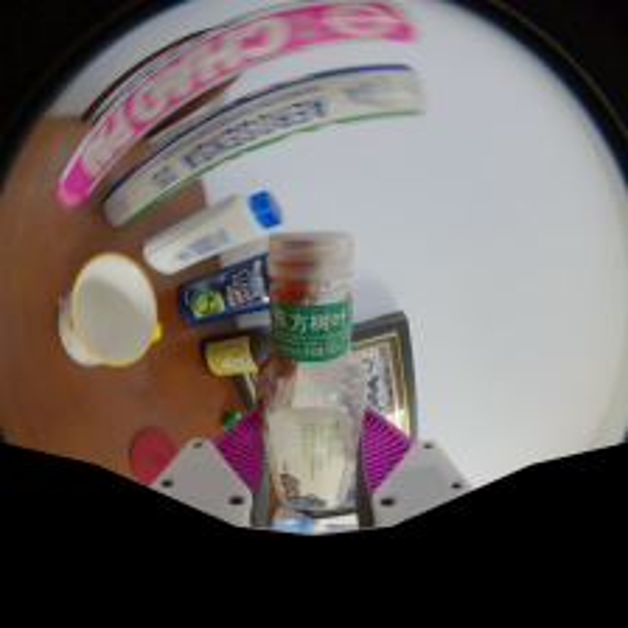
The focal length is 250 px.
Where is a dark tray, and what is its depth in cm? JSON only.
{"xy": [385, 349], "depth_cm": 44.2}
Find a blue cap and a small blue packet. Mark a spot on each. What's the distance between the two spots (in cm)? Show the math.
Blue cap: pixel (264, 208), depth: about 26.1 cm
Small blue packet: pixel (231, 290), depth: about 32.2 cm
Offset across the image: about 10.6 cm
Depth offset = 32.2 - 26.1 = 6.1 cm
Total distance = sqrt(offset across the image^2 + depth offset^2) = sqrt(10.6^2 + 6.1^2) = 12.2 cm
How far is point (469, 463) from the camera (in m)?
0.545
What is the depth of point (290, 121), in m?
0.164
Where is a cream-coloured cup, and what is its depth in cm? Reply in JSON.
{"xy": [110, 309], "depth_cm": 18.8}
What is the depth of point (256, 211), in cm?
26.0
